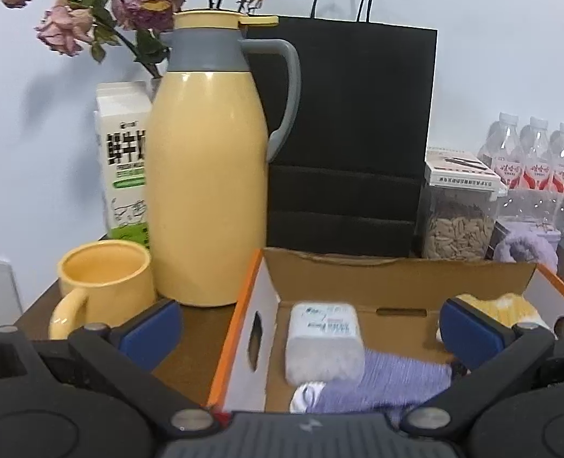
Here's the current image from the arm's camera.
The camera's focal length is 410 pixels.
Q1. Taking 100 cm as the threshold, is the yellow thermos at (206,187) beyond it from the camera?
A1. no

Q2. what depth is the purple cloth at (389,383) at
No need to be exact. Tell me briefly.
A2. Maybe 32 cm.

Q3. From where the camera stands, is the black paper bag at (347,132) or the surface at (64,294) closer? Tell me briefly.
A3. Closer: the surface at (64,294)

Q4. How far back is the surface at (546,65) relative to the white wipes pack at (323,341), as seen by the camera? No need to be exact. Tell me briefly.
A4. It's 21 cm farther away.

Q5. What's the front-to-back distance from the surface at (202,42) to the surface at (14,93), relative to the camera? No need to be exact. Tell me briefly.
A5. My estimate is 27 cm.

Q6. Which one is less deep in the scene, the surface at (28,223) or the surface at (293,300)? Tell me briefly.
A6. The surface at (293,300), it seems.

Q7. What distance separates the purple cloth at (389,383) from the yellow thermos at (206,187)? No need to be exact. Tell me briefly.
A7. Straight line: 25 cm.

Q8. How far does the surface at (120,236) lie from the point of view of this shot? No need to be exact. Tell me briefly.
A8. Roughly 51 cm.

